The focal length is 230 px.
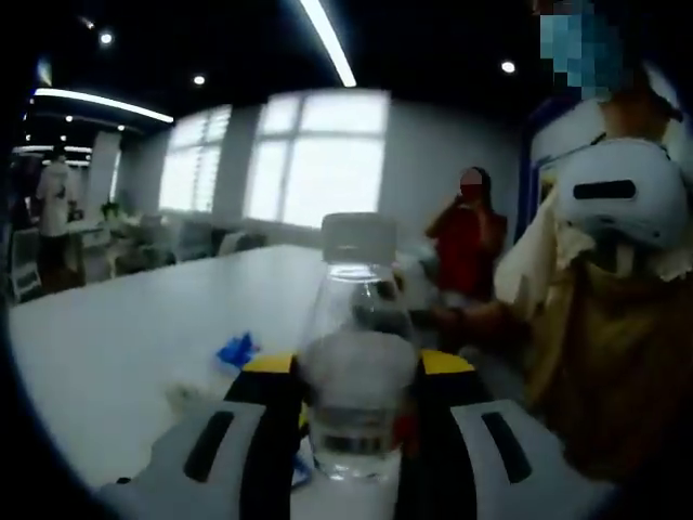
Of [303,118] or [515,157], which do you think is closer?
[515,157]

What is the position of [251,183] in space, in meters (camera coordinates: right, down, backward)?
(-1.339, -0.914, -2.658)

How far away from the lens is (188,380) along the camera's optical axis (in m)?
0.320

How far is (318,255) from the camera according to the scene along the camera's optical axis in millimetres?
1950

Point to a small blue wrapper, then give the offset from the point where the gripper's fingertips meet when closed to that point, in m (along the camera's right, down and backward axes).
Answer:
(237,351), offset (-0.263, 0.167, -0.312)

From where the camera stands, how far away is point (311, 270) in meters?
1.395

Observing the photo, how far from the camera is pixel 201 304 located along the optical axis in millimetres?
652

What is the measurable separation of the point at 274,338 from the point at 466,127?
2676mm

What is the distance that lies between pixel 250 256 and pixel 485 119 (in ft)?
9.101

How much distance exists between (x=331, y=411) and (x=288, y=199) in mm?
2744

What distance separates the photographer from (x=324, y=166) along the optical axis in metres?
2.477

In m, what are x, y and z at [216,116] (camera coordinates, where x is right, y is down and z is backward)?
(-2.206, -2.181, -2.654)

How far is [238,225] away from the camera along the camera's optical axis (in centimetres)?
275.3

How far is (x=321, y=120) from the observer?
2.404 metres

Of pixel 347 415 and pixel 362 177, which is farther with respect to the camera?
pixel 362 177

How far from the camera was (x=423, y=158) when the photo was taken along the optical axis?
7.377ft

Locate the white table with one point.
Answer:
(119,325)

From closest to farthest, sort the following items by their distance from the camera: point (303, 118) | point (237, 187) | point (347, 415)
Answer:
point (347, 415) → point (303, 118) → point (237, 187)

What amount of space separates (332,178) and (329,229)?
2548 mm
